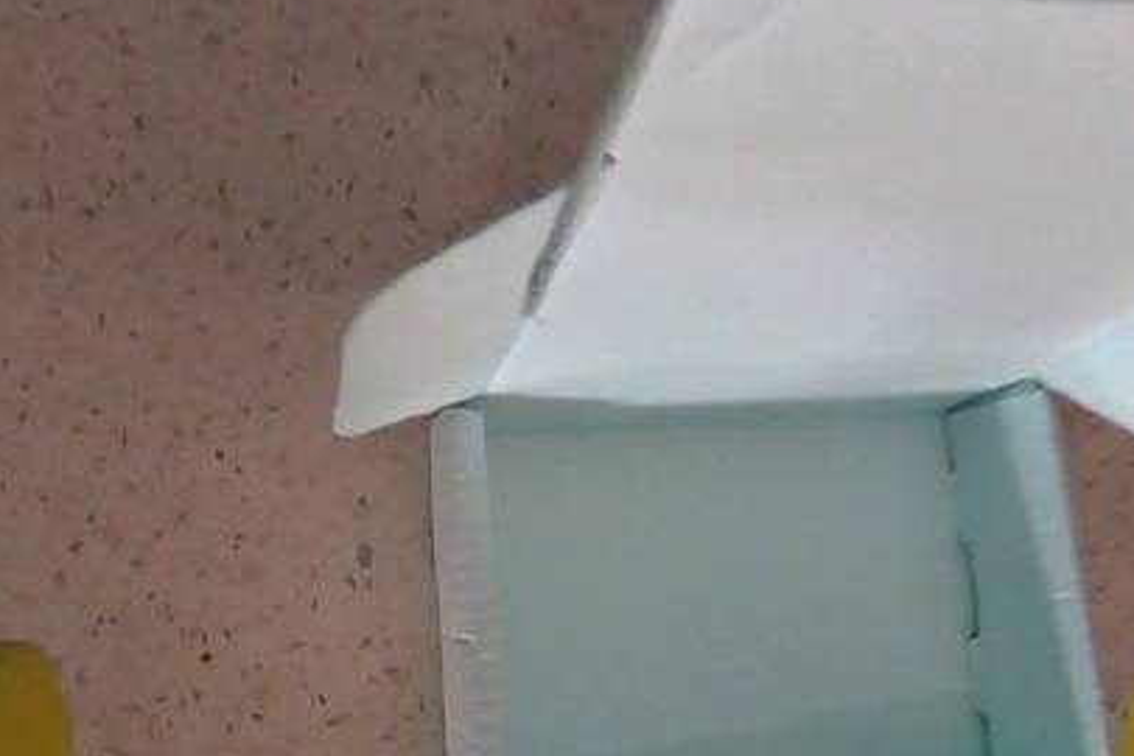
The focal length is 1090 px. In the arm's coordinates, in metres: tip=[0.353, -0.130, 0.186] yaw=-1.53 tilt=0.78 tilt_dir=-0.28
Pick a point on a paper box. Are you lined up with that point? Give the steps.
Paper box: pixel (765, 620)
Going straight down, the gripper lands at: (373, 643)
Offset right in the picture: about 0.100 m
Offset up in the picture: about 0.006 m
Picture right, in the arm's axes = (cos(yaw), sin(yaw)) = (cos(-1.53), sin(-1.53)) = (0.041, -0.999)
Picture up, in the arm's axes = (-sin(yaw), cos(yaw)) = (0.999, 0.041)
Move = offset right * picture right + offset up * picture up = 0.100 * (0.041, -0.999) + 0.006 * (0.999, 0.041) = (0.010, -0.100) m
Goal = tip + move = (0.353, -0.130) + (0.010, -0.100) = (0.363, -0.230) m
Distance to move = sqrt(0.010^2 + (-0.100)^2) = 0.100 m
Lined up (within 0.02 m)? 0.100 >= 0.02, so no
